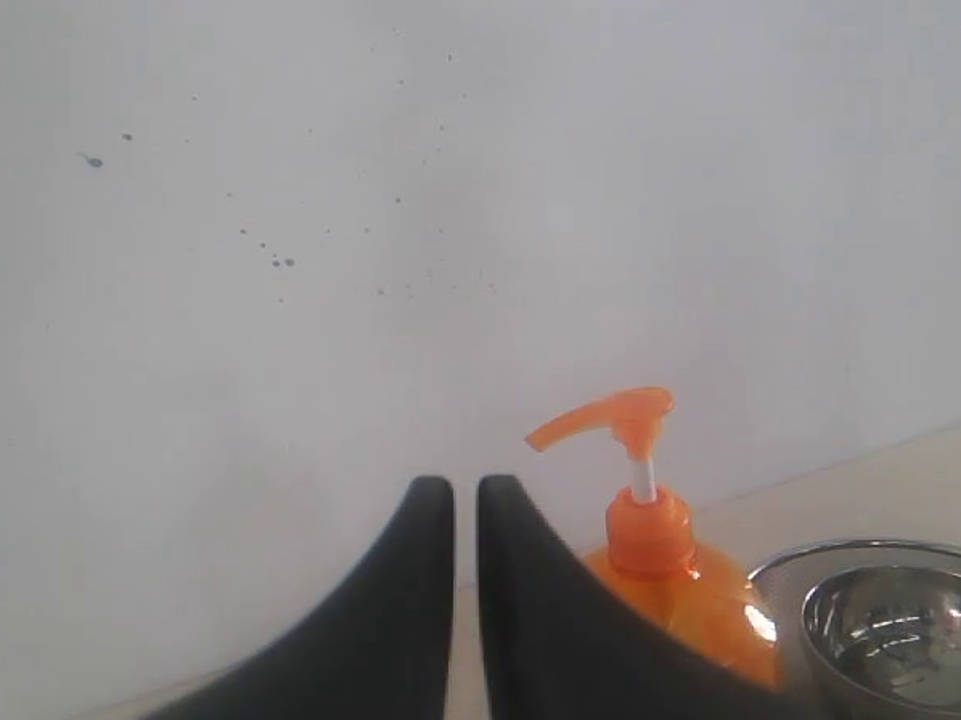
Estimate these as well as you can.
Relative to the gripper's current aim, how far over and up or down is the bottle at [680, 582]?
9.0 cm right, 14.3 cm down

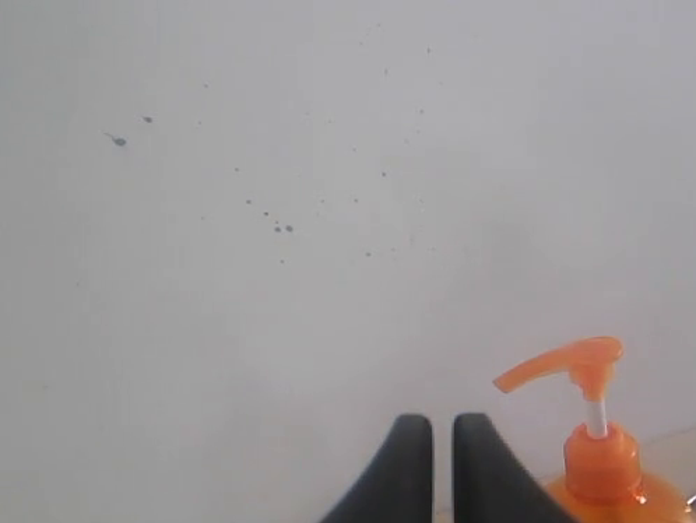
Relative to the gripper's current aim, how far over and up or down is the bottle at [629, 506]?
9.0 cm right, 14.3 cm down

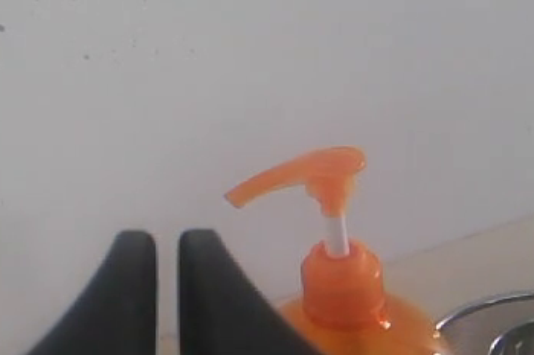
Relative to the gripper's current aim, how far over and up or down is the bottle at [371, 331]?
9.0 cm right, 14.3 cm down

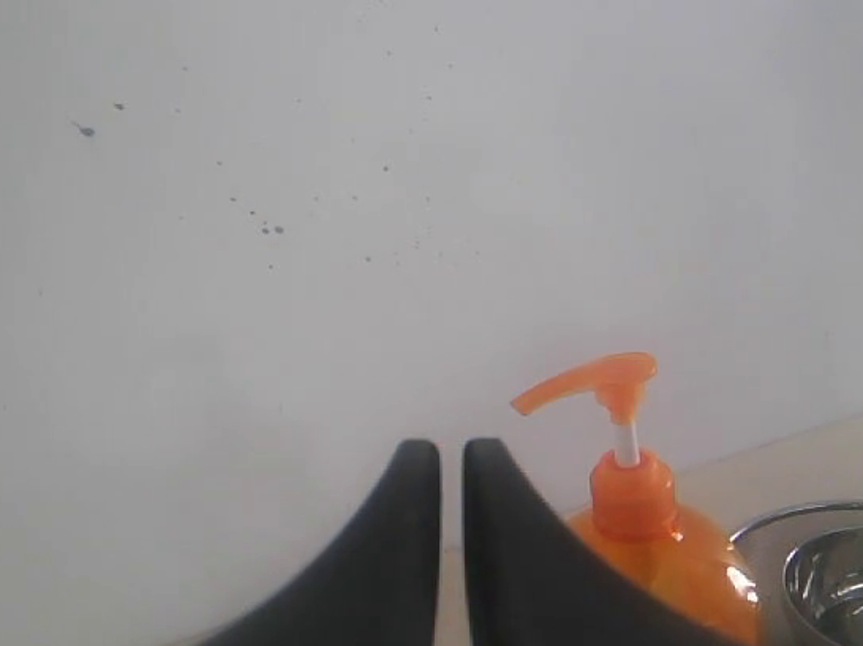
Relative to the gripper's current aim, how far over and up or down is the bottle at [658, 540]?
8.8 cm right, 14.2 cm down

